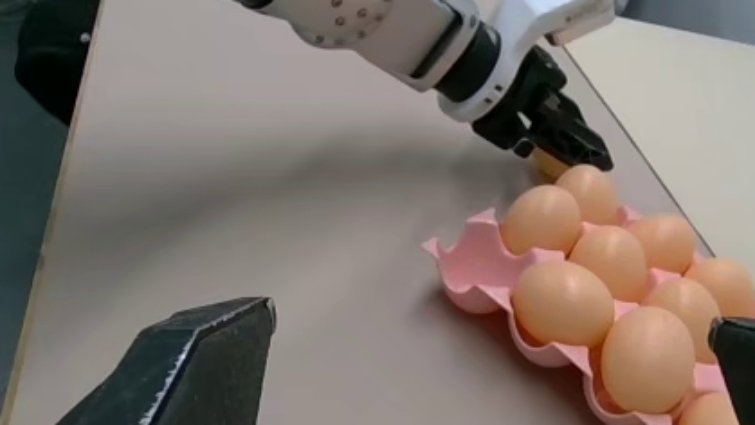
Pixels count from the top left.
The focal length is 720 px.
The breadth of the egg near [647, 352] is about 4 cm.
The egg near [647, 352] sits 30 cm from the camera.
